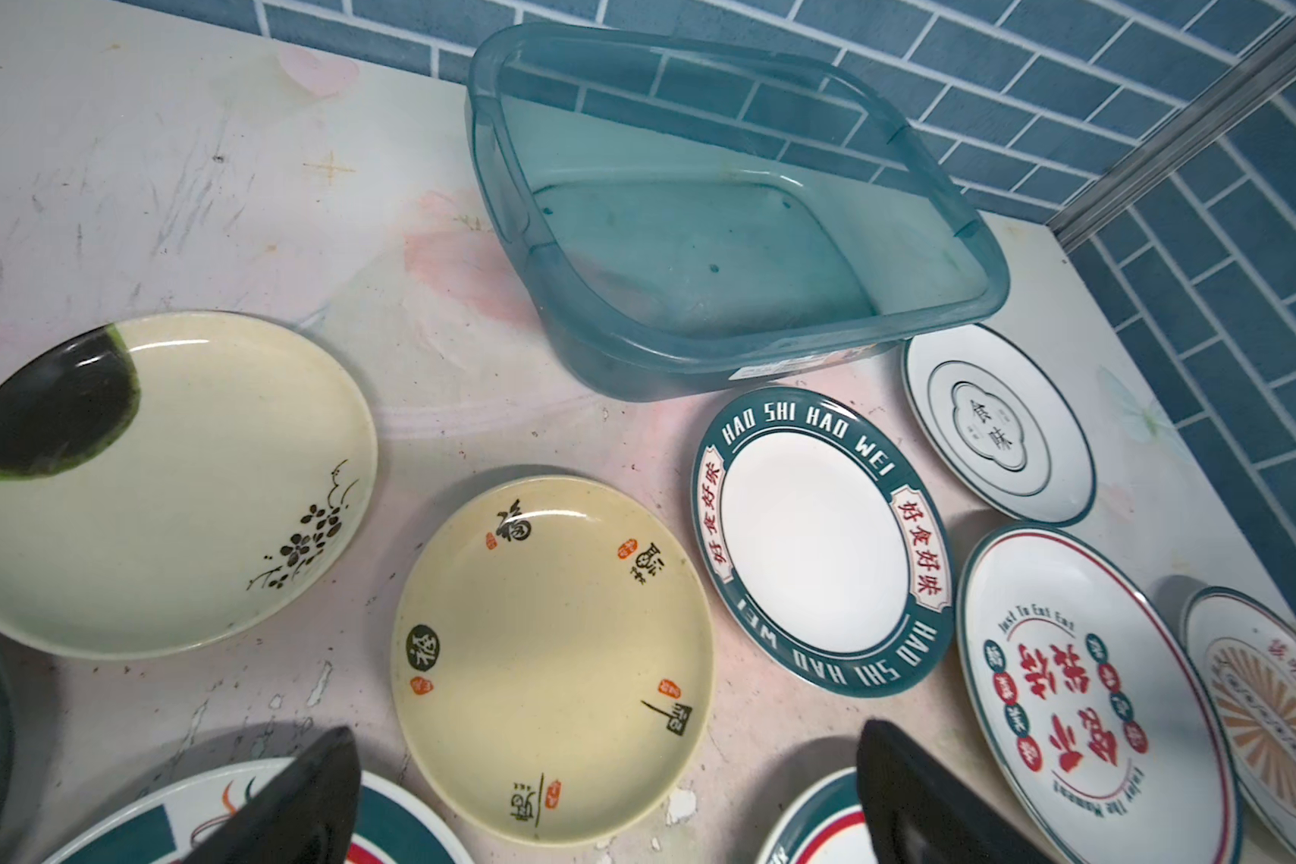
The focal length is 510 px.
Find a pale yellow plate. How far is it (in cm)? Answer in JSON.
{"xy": [552, 628], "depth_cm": 25.1}
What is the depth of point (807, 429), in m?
0.35
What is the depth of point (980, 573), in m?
0.34
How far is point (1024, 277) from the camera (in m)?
0.55
